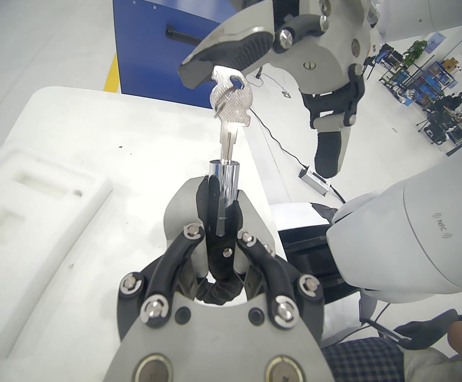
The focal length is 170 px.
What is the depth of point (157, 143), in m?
0.450
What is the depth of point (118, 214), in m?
0.332
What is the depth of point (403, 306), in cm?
120.3
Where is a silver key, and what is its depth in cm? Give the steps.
Location: (230, 100)
Opposite edges: (225, 164), (233, 69)
Size in the image = sqrt((233 - 225)^2 + (164 - 69)^2) = 95 px
Actual size: about 5.1 cm
Depth = focal length * actual size / size in the image = 170 * 5.1 / 95 = 9.1 cm
